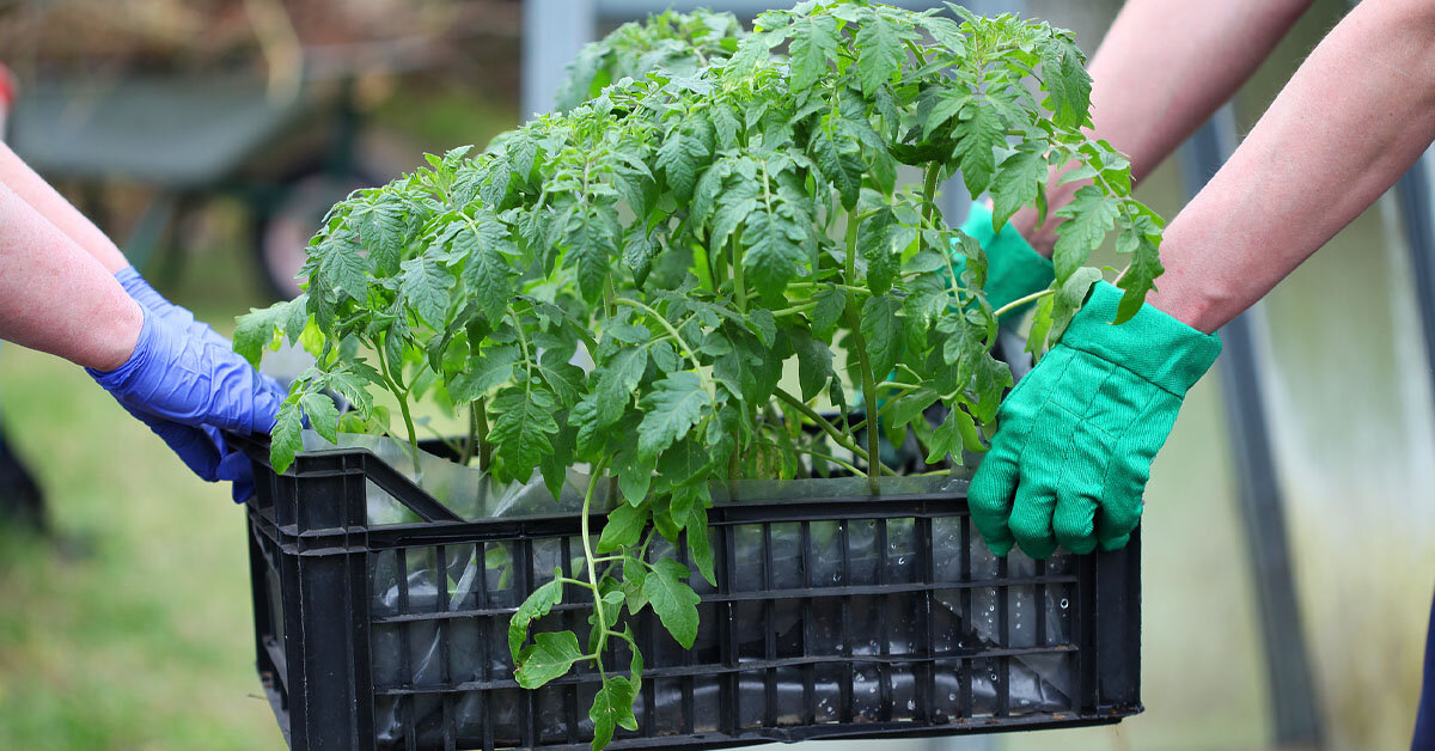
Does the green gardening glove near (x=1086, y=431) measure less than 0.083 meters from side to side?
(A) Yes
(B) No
B
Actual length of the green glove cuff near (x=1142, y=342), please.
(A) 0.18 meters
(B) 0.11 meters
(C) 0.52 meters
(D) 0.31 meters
B
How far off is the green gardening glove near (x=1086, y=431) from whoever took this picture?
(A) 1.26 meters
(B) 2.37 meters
A
